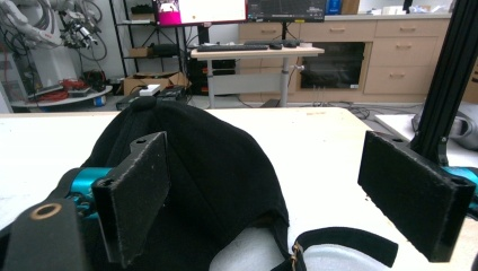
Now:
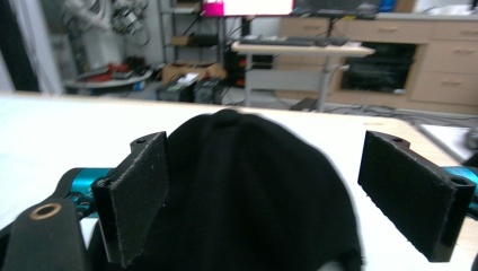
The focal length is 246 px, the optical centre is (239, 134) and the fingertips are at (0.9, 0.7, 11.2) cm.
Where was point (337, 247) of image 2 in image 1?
[258, 210]
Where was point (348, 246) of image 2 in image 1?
[268, 208]
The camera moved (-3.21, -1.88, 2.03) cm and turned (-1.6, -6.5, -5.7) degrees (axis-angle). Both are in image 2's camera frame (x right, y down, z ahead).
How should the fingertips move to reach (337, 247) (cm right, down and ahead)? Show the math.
Same point in image 1: (258, 210)
Lens distortion: small
Corrected for the turn = (258, 210) rotated by (1.6, 6.5, 5.7) degrees = (279, 206)
Shift in x = 279 - 337 = -58 px
Pixels from centre = 279 - 239 = 40 px
Depth = (focal length * move right - pixels from centre * move ahead) / shift = (246 * (-3.21) - 40 * 2.03) / (-58) = (-789.66 - 81.2) / (-58) = -870.86 / (-58) = 15.0 cm
Right of the camera = (x - centre x) * depth / focal length = (337 - 239) * 15.0 / 246 = 6.0 cm
Down from the camera = (y - centre y) * depth / focal length = (247 - 134) * 15.0 / 246 = 6.9 cm
From the fingertips = (right, down, depth) - fingertips = (6.0, 6.9, 15.0) - (0.9, 0.7, 11.2) = (5.1, 6.2, 3.8) cm
Between the fingers? no
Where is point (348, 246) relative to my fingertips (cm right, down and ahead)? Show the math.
Same point in image 1: (268, 208)
Lens distortion: small
Corrected for the turn = (268, 208) rotated by (1.6, 6.5, 5.7) degrees = (289, 206)
Shift in x = 289 - 348 = -59 px
Pixels from centre = 289 - 239 = 50 px
Depth = (focal length * move right - pixels from centre * move ahead) / shift = (246 * (-3.21) - 50 * 2.03) / (-59) = (-789.66 - 101.5) / (-59) = -891.16 / (-59) = 15.1 cm
Right of the camera = (x - centre x) * depth / focal length = (348 - 239) * 15.1 / 246 = 6.7 cm
Down from the camera = (y - centre y) * depth / focal length = (246 - 134) * 15.1 / 246 = 6.9 cm
From the fingertips = (right, down, depth) - fingertips = (6.7, 6.9, 15.1) - (0.9, 0.7, 11.2) = (5.8, 6.2, 3.9) cm
Between the fingers? no
